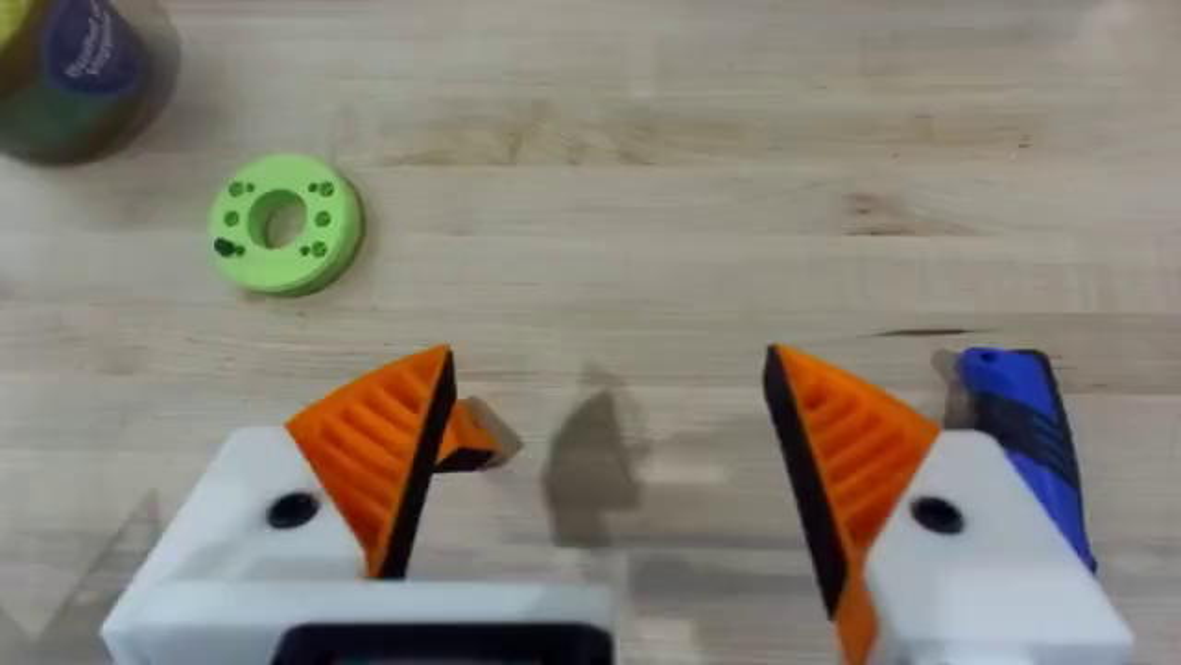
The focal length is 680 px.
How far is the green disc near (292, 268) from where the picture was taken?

15.7 inches

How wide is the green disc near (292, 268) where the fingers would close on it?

3.6 inches

